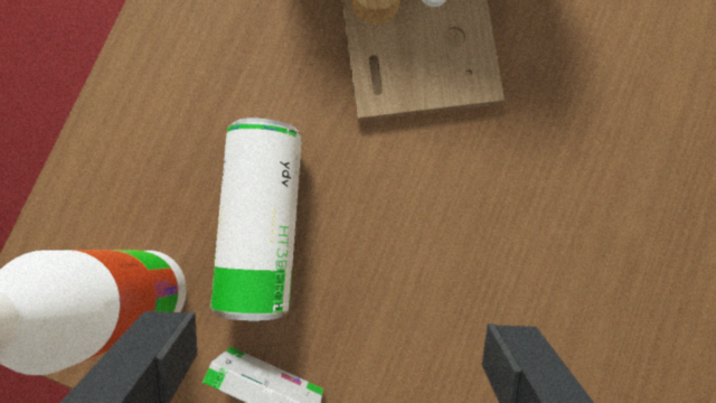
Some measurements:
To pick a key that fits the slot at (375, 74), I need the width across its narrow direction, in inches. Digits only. 0.3
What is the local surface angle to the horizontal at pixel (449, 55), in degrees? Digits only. 0
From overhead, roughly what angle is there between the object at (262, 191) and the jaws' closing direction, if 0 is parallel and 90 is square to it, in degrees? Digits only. 89
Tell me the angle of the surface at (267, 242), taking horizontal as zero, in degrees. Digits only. 29
